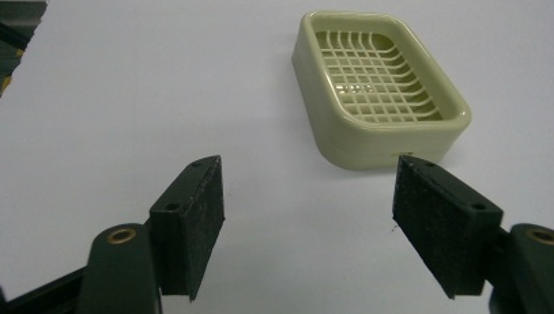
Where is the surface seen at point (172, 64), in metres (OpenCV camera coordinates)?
(-0.075, -0.067, 0.213)

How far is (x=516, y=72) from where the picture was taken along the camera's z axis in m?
0.26

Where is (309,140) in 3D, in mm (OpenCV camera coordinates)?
(20, -10, 184)

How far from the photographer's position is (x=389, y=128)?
153 mm

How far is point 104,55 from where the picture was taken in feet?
0.69

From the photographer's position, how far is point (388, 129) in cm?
15.3

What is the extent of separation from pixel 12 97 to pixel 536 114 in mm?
366

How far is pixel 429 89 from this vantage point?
7.59 inches

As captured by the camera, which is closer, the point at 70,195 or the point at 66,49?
the point at 70,195

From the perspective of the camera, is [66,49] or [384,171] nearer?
[384,171]

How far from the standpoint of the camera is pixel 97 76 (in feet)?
0.65

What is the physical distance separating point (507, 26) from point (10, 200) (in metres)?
0.45

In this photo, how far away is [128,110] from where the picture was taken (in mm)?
182

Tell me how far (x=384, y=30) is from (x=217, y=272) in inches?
8.34

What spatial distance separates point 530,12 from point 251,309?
17.55 inches

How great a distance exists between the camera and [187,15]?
25.5 cm

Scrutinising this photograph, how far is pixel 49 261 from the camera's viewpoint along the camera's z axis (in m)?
0.13

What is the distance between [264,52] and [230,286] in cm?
17.6

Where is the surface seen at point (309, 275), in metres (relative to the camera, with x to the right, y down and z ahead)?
(0.015, 0.054, 0.135)

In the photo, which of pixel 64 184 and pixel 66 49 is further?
pixel 66 49

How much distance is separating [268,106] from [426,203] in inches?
5.22

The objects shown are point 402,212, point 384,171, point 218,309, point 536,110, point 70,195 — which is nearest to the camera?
point 402,212

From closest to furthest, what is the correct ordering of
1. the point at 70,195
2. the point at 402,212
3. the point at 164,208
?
the point at 164,208 < the point at 402,212 < the point at 70,195
